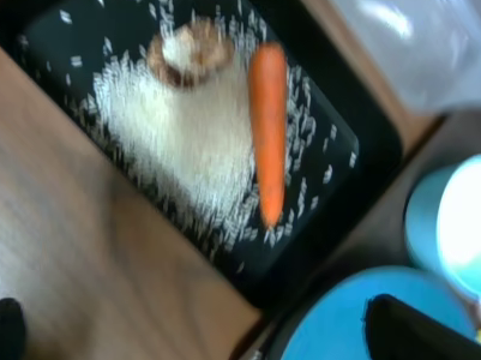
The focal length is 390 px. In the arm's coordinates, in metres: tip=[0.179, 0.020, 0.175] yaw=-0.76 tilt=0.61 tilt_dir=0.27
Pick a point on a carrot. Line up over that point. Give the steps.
Carrot: pixel (269, 60)
Going straight down, the gripper lands at: (101, 241)
Offset right in the image ≈ 0.112 m
Offset up in the image ≈ 0.133 m
Image right, in the arm's axes = (cos(yaw), sin(yaw)) = (cos(-0.76), sin(-0.76)) = (0.725, -0.689)
Image up, in the arm's axes = (-sin(yaw), cos(yaw)) = (0.689, 0.725)
Move = offset right × image right + offset up × image up = 0.112 × (0.725, -0.689) + 0.133 × (0.689, 0.725) = (0.173, 0.019) m
New position = tip + move = (0.179, 0.020) + (0.173, 0.019) = (0.352, 0.039) m
Distance to move = √(0.173² + 0.019²) = 0.174 m
Already lined up (within 0.02 m)? 0.174 ≥ 0.02, so no
